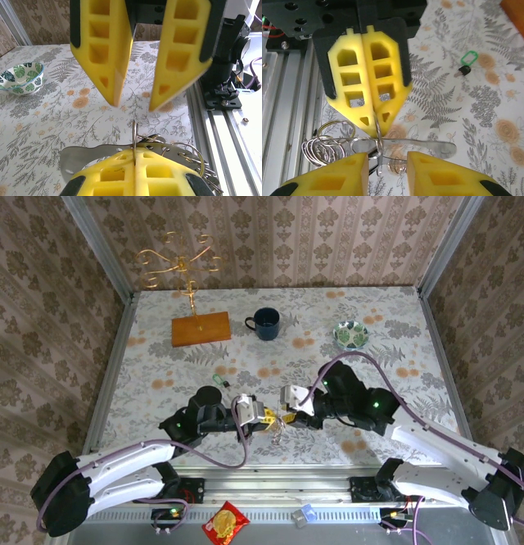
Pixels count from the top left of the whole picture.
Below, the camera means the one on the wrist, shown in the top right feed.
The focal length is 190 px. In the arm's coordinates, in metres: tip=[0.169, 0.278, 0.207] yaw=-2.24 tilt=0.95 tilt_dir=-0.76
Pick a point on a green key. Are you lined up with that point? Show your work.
Green key: pixel (464, 69)
Spot straight below the gripper: (370, 181)
Error right in the picture ~ 0.179 m
Error up in the picture ~ 0.194 m
Picture right, in the arm's axes = (cos(yaw), sin(yaw)) = (cos(-2.24), sin(-2.24)) = (-0.620, -0.784)
Picture up, in the arm's axes = (-sin(yaw), cos(yaw)) = (0.784, -0.620)
Move = error right * picture right + error up * picture up = 0.179 * (-0.620, -0.784) + 0.194 * (0.784, -0.620) = (0.041, -0.261) m
Goal = tip + move = (0.169, 0.278) + (0.041, -0.261) = (0.210, 0.017) m
Distance to move = sqrt(0.041**2 + (-0.261)**2) = 0.264 m
Lined up (within 0.02 m)? 0.264 >= 0.02, so no
